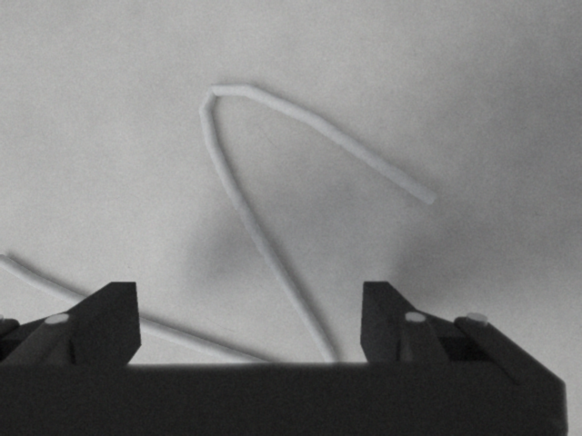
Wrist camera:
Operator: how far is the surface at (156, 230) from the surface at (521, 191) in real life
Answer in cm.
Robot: About 13.6 centimetres, straight-line.
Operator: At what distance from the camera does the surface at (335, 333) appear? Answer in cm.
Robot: The depth is 12.9 centimetres.
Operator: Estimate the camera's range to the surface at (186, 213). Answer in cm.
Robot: Approximately 13.8 centimetres.
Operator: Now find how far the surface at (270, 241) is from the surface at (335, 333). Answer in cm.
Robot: They're about 4.3 centimetres apart.
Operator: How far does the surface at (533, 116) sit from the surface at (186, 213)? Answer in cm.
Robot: I get 12.9 centimetres.
